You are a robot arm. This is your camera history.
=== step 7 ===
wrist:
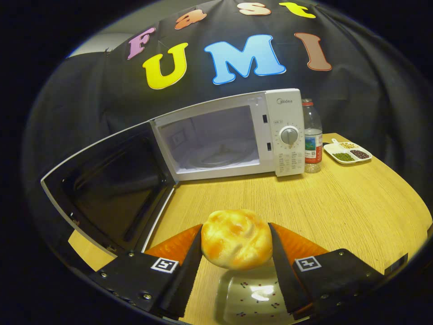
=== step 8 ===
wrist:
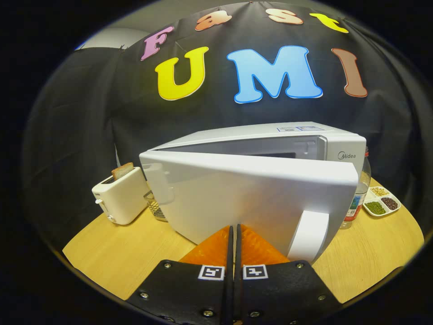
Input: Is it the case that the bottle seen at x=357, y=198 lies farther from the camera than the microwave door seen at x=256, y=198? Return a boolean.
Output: True
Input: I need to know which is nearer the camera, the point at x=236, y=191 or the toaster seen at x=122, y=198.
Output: It looks like the point at x=236, y=191 is nearer.
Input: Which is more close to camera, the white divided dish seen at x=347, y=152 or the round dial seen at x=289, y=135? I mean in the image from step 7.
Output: The round dial is in front.
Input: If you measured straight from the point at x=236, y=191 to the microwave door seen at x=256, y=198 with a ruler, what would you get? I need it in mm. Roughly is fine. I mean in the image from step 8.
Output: Around 19 millimeters, point to point.
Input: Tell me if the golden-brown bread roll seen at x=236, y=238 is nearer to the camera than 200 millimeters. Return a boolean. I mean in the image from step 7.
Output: True
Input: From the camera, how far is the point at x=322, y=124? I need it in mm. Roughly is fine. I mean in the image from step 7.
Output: 535 millimeters from the camera.
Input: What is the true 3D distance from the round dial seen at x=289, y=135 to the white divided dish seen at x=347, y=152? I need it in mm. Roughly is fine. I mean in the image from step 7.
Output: About 271 millimeters, straight-line.
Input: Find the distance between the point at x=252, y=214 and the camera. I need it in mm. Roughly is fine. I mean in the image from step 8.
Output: Maybe 125 millimeters.
